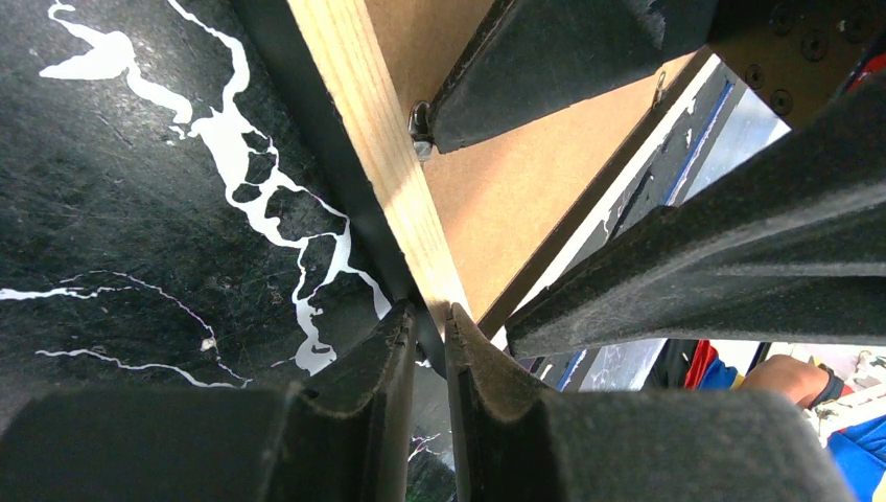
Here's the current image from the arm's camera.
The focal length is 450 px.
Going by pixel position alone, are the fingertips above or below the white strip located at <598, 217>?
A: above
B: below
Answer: B: below
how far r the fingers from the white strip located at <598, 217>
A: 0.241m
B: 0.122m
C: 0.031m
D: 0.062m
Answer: B: 0.122m
